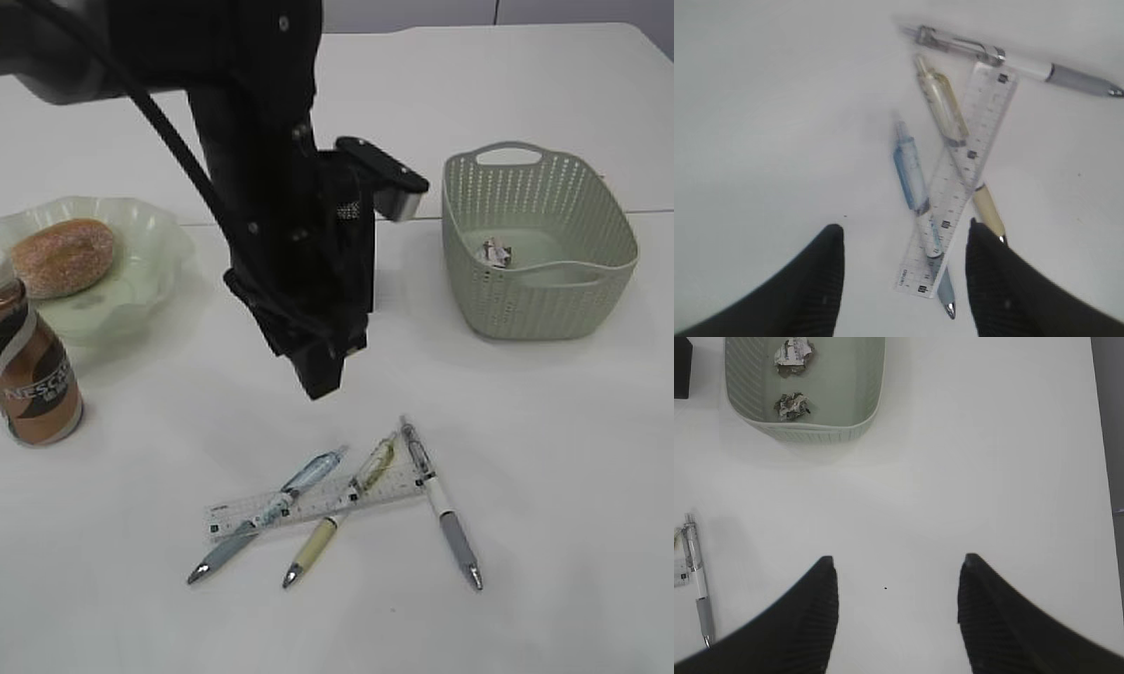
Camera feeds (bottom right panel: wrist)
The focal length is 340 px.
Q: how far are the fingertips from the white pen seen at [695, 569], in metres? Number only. 0.350
